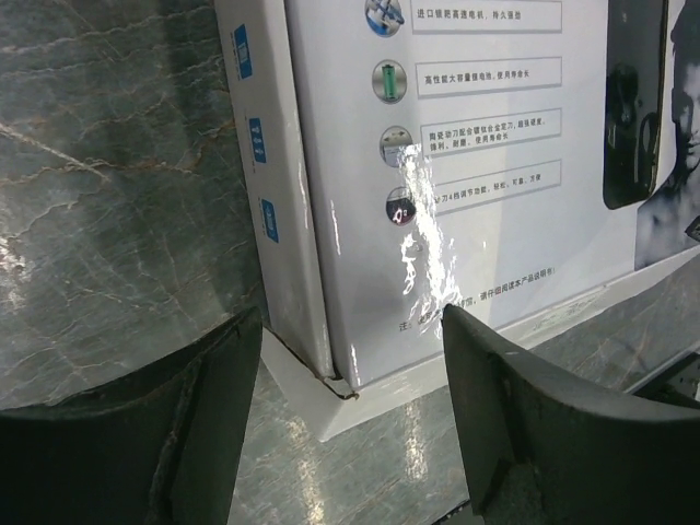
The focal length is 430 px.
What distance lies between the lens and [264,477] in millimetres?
234

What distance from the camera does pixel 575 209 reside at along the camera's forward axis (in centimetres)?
19.4

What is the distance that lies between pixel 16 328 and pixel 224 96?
11.9 centimetres

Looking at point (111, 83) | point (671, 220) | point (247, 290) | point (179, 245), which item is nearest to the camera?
point (111, 83)

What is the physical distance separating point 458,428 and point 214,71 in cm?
15.9

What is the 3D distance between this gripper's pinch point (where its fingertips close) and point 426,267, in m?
0.034

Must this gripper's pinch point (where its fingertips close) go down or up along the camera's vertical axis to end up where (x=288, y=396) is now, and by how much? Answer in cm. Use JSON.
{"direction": "down", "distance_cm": 4.2}

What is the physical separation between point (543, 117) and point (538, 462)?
148mm

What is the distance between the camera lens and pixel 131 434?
0.063 metres

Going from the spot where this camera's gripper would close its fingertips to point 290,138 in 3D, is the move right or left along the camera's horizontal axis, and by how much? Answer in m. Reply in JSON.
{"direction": "left", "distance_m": 0.018}

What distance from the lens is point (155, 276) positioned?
179 millimetres

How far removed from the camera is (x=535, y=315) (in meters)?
0.195

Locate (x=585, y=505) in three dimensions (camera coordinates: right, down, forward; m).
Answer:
(0.034, 0.036, 0.063)

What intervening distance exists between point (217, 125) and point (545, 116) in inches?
5.35

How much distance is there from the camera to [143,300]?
179 millimetres

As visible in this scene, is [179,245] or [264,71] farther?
[179,245]

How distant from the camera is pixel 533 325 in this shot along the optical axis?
0.202 meters

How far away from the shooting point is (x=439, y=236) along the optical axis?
0.160m

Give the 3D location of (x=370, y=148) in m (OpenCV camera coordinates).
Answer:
(0.005, -0.038, 0.141)

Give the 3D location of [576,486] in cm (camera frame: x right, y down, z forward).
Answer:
(3.2, 3.2, 6.2)

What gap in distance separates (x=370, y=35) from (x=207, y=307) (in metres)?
0.131

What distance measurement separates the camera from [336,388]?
154mm

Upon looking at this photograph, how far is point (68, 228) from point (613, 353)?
442mm

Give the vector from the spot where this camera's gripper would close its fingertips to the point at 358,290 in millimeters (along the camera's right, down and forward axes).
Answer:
(2, -10, -1)

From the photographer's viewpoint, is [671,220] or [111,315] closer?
[111,315]

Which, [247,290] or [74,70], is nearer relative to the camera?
[74,70]

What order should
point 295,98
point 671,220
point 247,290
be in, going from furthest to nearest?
point 671,220
point 247,290
point 295,98
